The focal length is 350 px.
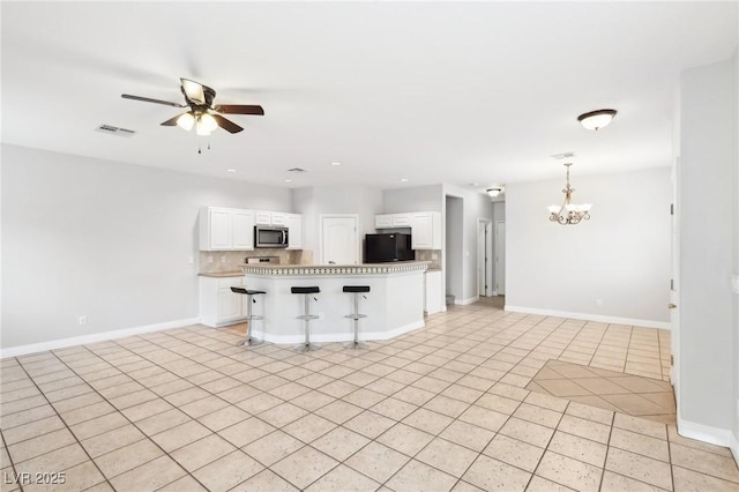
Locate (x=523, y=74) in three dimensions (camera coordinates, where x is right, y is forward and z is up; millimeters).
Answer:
(1165, 2658, 1296)

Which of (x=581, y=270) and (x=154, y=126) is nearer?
(x=154, y=126)

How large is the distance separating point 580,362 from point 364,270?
2.96 meters

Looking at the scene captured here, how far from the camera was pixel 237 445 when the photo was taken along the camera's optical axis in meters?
2.55

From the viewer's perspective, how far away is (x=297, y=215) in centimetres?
773

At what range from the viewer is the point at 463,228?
8.11m

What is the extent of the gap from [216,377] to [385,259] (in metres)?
4.10

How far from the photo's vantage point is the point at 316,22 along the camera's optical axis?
6.69ft

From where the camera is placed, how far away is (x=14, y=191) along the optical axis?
452 centimetres

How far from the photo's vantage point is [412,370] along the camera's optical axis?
4012 mm

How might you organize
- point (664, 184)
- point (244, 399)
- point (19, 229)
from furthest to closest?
point (664, 184) > point (19, 229) > point (244, 399)

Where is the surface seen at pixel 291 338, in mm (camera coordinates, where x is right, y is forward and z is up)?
(-1119, 5051, -1334)

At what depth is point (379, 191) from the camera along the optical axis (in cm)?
812

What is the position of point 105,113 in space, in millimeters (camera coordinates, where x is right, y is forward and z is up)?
(-2600, 3467, 1303)

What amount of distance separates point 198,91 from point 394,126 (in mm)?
1962

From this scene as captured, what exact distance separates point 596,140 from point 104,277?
277 inches

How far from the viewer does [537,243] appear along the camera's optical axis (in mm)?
6988

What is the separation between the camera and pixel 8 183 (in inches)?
176

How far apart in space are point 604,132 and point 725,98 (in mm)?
1551

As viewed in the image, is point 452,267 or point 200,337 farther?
point 452,267

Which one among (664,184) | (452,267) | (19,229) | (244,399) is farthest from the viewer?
(452,267)

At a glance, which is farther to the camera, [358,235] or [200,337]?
[358,235]

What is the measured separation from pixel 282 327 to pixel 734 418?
460cm
